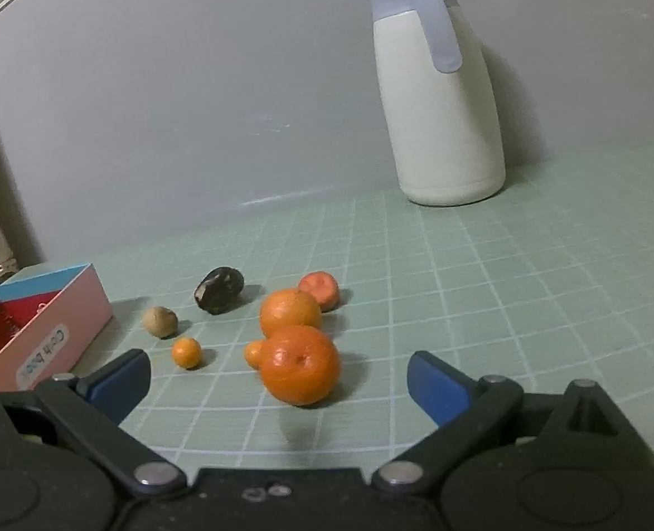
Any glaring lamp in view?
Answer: no
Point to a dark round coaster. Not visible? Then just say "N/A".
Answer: N/A
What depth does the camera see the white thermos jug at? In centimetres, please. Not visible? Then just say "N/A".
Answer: Roughly 38 cm.
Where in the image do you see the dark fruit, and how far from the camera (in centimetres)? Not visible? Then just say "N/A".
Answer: (219, 290), 33 cm
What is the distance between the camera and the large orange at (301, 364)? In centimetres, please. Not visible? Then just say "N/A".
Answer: It's roughly 20 cm from the lens.
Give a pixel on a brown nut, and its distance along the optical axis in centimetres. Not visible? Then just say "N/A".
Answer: (159, 321), 31 cm
